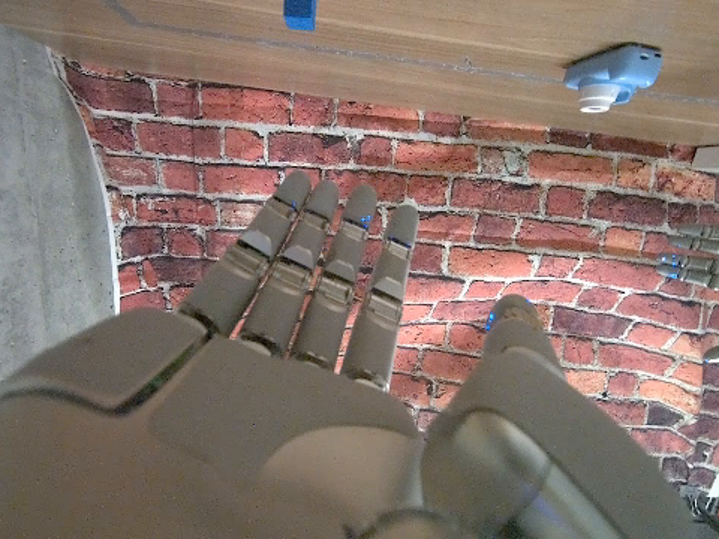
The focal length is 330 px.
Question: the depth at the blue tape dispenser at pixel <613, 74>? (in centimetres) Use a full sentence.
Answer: Looking through the camera, the blue tape dispenser at pixel <613, 74> is about 37.1 centimetres away.

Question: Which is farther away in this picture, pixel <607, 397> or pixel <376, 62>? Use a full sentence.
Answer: Of pixel <607, 397> and pixel <376, 62>, the one sitting further away is pixel <607, 397>.

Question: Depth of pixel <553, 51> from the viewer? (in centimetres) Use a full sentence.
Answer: Pixel <553, 51> appears at a camera distance of 39.3 centimetres.

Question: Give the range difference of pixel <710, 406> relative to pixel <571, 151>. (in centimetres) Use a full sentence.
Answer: Behind pixel <571, 151>, at a greater camera distance, sits pixel <710, 406>, by 15.8 centimetres.

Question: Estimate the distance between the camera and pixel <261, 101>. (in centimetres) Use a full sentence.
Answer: Judging by eye, pixel <261, 101> is 68.7 centimetres from the camera.

